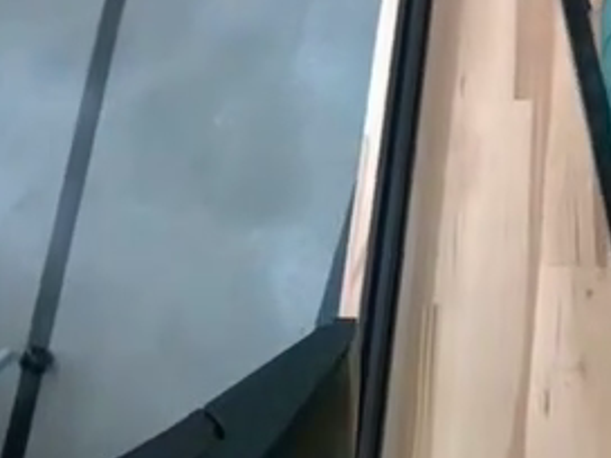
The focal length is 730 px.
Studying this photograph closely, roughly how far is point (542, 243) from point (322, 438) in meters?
0.41

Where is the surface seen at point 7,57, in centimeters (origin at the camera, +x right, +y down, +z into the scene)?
(-84.5, -49.9, 230.2)

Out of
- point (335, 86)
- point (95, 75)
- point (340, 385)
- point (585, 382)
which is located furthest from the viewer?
point (95, 75)

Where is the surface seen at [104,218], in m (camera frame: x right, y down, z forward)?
(-0.485, -0.025, 1.930)

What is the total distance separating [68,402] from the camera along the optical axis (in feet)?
6.01

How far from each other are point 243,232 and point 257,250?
61 mm

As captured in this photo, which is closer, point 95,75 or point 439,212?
point 439,212

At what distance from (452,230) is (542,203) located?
0.216ft

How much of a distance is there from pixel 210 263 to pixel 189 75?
1.674 feet

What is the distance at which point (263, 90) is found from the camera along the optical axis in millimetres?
1785

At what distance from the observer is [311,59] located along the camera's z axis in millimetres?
1739

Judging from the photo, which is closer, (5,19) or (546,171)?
(546,171)

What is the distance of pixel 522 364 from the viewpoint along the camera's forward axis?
44.7 cm

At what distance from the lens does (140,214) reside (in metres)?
1.88

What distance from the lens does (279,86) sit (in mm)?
1765

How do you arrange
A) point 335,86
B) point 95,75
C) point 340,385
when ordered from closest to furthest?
point 340,385
point 335,86
point 95,75

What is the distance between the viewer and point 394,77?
54.2 centimetres

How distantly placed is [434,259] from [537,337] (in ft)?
0.30

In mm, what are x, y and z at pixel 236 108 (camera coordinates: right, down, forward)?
(-156, -289, 1811)

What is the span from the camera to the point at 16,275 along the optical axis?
2.03 meters

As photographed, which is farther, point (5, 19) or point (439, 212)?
point (5, 19)

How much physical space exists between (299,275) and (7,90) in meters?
1.16

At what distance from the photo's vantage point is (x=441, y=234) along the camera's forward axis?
0.50 meters
